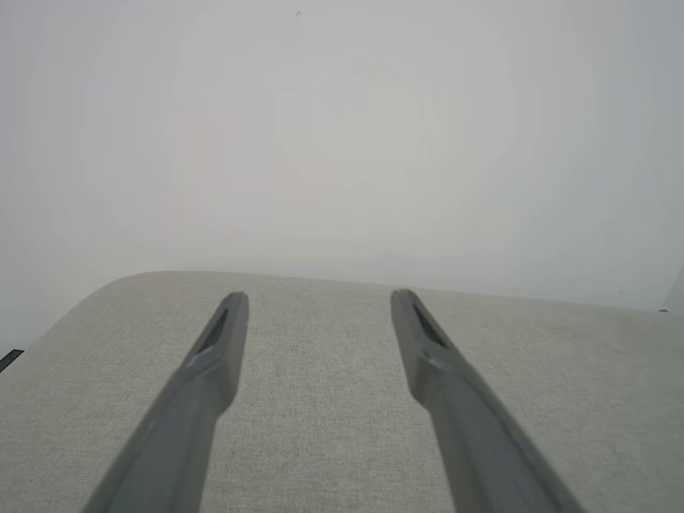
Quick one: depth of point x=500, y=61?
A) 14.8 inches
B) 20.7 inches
B) 20.7 inches
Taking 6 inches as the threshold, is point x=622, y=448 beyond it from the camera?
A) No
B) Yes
B) Yes
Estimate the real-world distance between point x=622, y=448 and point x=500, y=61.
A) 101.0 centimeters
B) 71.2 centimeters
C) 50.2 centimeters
C) 50.2 centimeters
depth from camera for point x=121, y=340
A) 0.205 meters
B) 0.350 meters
B) 0.350 meters
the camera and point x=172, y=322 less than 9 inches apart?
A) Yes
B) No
B) No
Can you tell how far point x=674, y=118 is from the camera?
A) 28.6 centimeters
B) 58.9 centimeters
B) 58.9 centimeters
